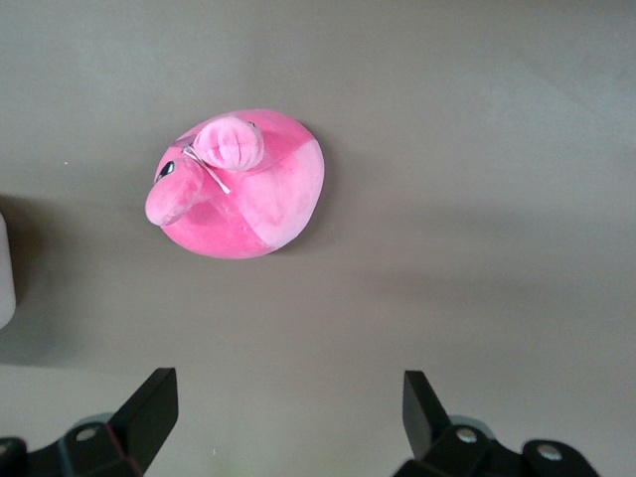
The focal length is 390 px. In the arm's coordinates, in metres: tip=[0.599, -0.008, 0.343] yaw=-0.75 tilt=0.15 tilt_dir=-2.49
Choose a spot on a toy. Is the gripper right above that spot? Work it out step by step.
Toy: pixel (243, 190)
Going straight down, the gripper lands at: (315, 218)
Gap right in the picture: about -0.060 m
Gap up in the picture: about 0.055 m
Picture right, in the arm's axes = (cos(yaw), sin(yaw)) = (cos(-0.75), sin(-0.75)) = (0.732, -0.682)
Picture up, in the arm's axes = (-sin(yaw), cos(yaw)) = (0.682, 0.732)
Move = gap right * picture right + gap up * picture up = -0.060 * (0.732, -0.682) + 0.055 * (0.682, 0.732) = (-0.006, 0.081) m
New position = tip + move = (0.599, -0.008) + (-0.006, 0.081) = (0.593, 0.073) m
Distance to move = sqrt((-0.006)^2 + 0.081^2) = 0.081 m
Lined up (within 0.02 m)? 0.081 >= 0.02, so no
